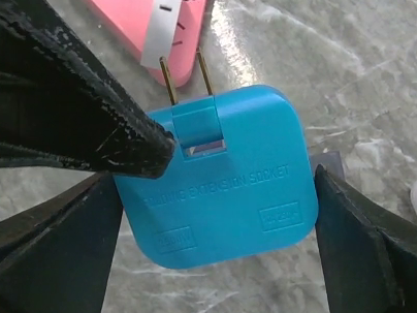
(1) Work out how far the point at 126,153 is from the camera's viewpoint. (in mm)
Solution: 96 mm
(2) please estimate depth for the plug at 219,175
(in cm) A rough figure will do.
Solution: 13 cm
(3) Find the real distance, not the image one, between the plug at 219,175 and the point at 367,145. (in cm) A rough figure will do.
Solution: 21 cm
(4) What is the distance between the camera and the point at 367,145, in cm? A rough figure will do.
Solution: 31 cm
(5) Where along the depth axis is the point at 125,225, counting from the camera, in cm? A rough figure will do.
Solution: 32 cm
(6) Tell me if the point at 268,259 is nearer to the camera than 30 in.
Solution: Yes
